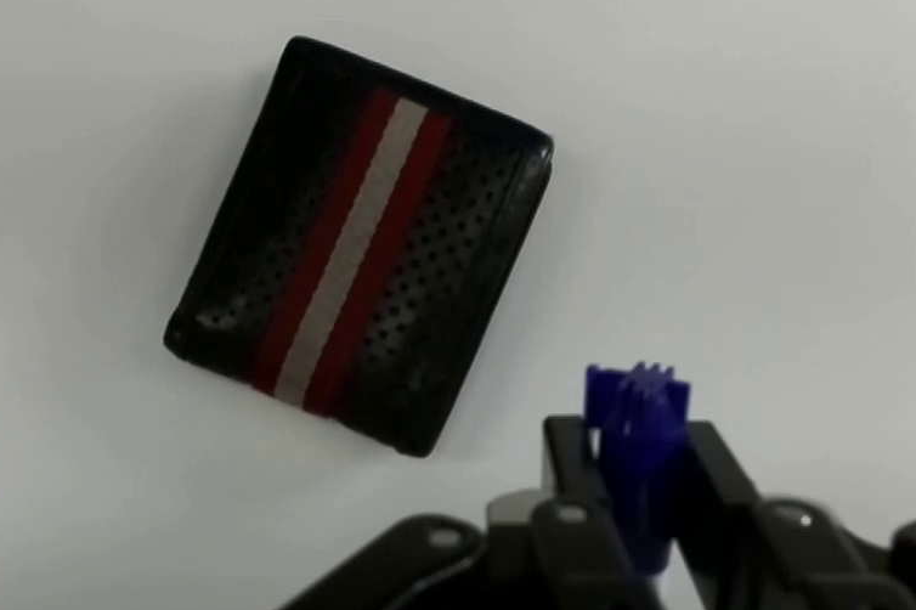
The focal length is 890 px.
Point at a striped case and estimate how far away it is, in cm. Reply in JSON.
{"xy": [375, 215], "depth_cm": 26.5}
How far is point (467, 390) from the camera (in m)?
0.292
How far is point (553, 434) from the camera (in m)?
0.162
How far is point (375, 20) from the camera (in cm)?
28.5
